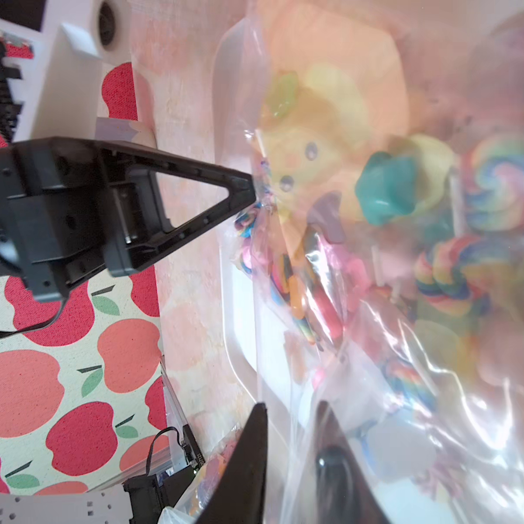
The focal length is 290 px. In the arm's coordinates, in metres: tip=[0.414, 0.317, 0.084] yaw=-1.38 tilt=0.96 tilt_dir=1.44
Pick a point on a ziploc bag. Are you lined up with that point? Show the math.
Ziploc bag: at (475, 243)
Spot straight below the gripper: (385, 366)
Gap right in the image ≈ 0.030 m
Gap up in the image ≈ 0.053 m
Image right, in the arm's axes = (cos(yaw), sin(yaw)) = (cos(-1.38), sin(-1.38)) = (0.190, -0.982)
Image up, in the arm's axes = (-sin(yaw), cos(yaw)) = (0.982, 0.190)
Move = gap right × image right + gap up × image up = 0.030 × (0.190, -0.982) + 0.053 × (0.982, 0.190) = (0.058, -0.019) m
Target = tip + move = (0.414, 0.317) + (0.058, -0.019) = (0.472, 0.298) m
Distance to move = √(0.058² + (-0.019)²) = 0.061 m
Lined up (within 0.02 m)? 0.061 ≥ 0.02, so no
